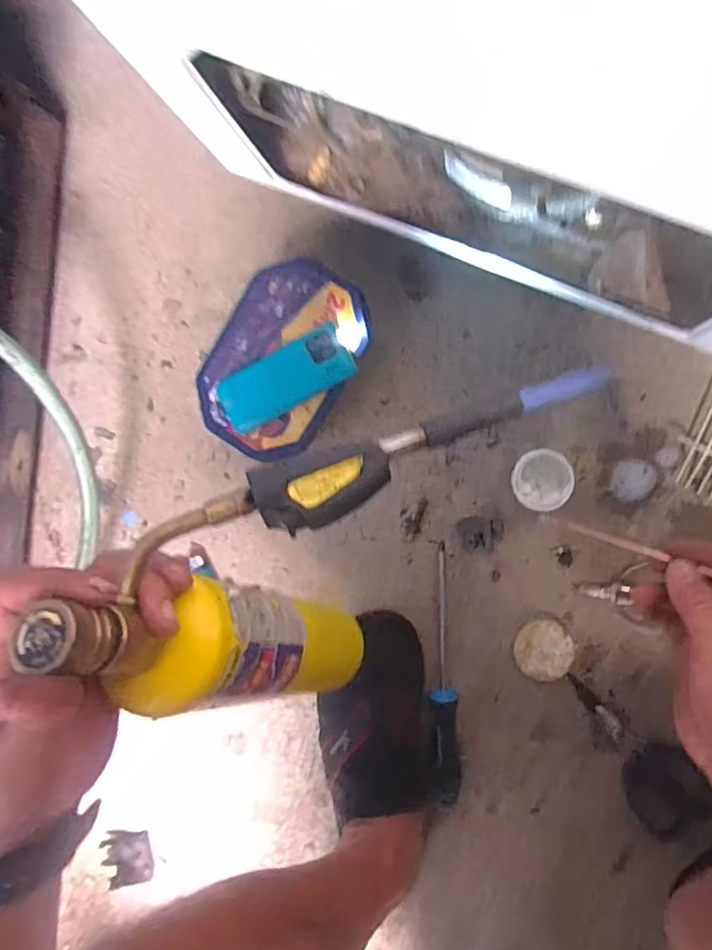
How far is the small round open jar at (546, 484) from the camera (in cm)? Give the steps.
Opposite edges: (510, 480), (575, 480)
Real size across the line of sight ≈ 6.2 cm
Size in the image = 575 - 510 = 65 px
Focal length ≈ 590 px
Depth = focal length · real size / size in the image = 590 · 6.2 / 65 = 56.3 cm
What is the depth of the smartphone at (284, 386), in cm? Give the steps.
Opposite edges: (220, 415), (346, 346)
Real size across the line of sight ≈ 13.0 cm
Size in the image = √((346 - 220)² + (415 - 346)²) = 144 px
Depth = focal length · real size / size in the image = 590 · 13.0 / 144 = 53.3 cm
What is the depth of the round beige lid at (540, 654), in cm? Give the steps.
Opposite edges: (544, 618), (544, 682)
Real size across the line of sight ≈ 6.3 cm
Size in the image = 682 - 618 = 64 px
Depth = focal length · real size / size in the image = 590 · 6.3 / 64 = 58.1 cm
